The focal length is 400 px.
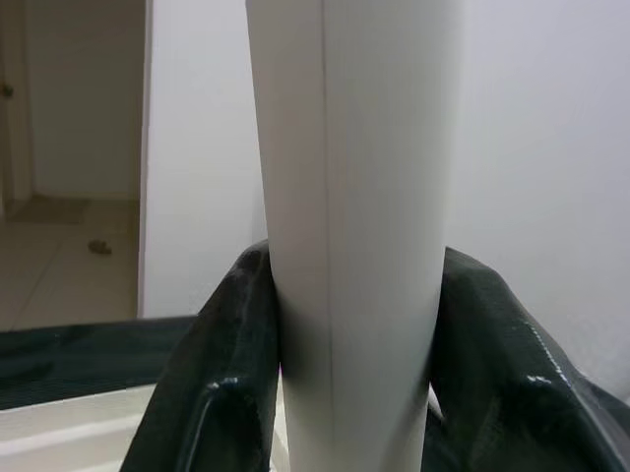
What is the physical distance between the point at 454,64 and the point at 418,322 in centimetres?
4.2

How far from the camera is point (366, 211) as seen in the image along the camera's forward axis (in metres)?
0.06

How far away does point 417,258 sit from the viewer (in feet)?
0.21

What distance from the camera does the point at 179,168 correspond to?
522 millimetres

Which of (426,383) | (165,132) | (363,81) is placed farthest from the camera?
(165,132)

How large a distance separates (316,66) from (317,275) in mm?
32

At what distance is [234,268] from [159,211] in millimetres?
492

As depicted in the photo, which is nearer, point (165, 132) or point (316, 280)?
point (316, 280)

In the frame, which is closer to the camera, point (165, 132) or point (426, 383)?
point (426, 383)

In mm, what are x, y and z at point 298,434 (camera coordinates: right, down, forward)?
(-4, 42, 85)

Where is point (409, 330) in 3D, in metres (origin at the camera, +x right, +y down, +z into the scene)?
(0.015, 0.016, 0.068)

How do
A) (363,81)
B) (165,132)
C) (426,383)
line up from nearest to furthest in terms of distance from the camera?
(363,81), (426,383), (165,132)

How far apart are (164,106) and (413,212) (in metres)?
0.51

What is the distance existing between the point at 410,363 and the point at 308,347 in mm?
18

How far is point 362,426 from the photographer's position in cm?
7.5

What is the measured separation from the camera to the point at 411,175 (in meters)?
0.06

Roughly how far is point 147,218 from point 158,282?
9.2 cm

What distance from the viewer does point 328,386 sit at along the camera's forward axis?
0.239 feet

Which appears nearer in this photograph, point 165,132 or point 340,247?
point 340,247

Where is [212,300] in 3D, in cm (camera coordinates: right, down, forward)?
(-1.8, 1.1, 6.7)

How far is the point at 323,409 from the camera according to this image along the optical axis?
0.08 metres

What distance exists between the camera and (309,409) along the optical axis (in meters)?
0.08

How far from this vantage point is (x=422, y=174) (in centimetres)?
6.1
